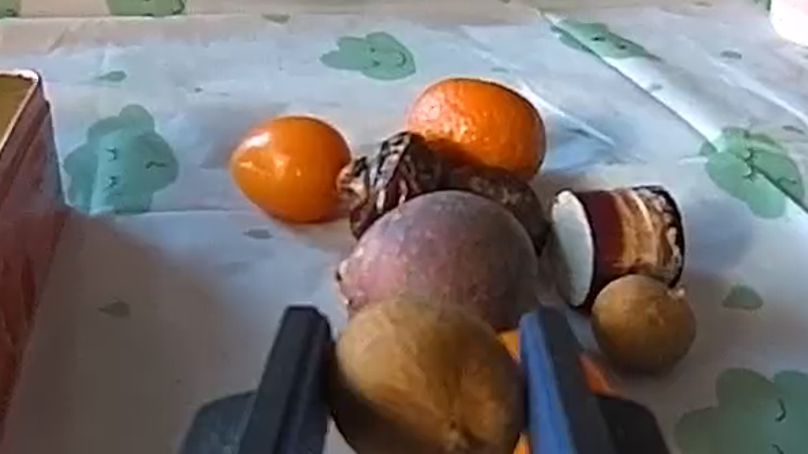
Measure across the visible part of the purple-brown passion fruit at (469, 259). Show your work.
Physical size ≈ 4.4 cm
Endpoints: (352, 246), (538, 267)
Size in the image = sqrt((538 - 352)^2 + (267 - 246)^2) = 187 px
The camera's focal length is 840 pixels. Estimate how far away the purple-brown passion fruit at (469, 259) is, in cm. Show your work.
Distance = focal length * physical size / size in the image = 840 * 4.4 / 187 = 19.8 cm
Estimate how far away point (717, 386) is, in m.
0.204
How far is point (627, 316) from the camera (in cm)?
20.4
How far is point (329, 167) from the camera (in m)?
0.260
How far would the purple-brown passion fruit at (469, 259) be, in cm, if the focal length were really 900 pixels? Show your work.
Distance = focal length * physical size / size in the image = 900 * 4.4 / 187 = 21.2 cm
